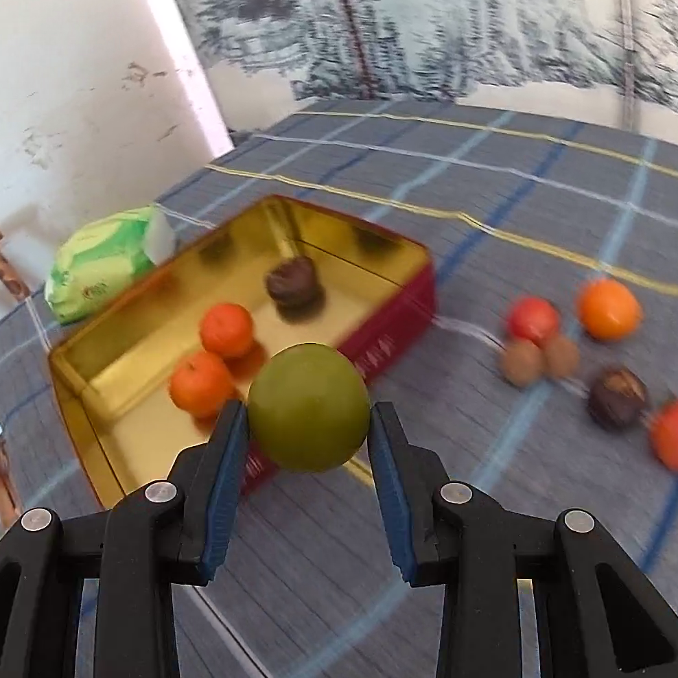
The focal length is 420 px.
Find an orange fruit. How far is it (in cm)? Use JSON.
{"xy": [606, 309], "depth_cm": 20.3}
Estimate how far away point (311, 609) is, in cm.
15.8
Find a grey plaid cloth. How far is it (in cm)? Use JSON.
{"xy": [305, 630], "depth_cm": 15.0}
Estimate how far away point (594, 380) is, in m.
0.184
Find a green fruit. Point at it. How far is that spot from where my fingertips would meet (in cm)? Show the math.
Where the fingertips would meet: pixel (309, 418), depth ≈ 12.9 cm
Green fruit: pixel (309, 399), depth ≈ 10.9 cm
Forward = object depth - fingertip depth = 10.9 - 12.9 = -2.0 cm
Right of the fingertips ≈ 0.0 cm
Down from the fingertips ≈ -1.1 cm
Total distance = √(forward² + right² + down²) = √((-2.0)² + 0.0² + (-1.1)²) = 2.3 cm
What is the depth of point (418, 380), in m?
0.241
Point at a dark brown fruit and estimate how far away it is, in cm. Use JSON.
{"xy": [614, 405], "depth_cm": 16.8}
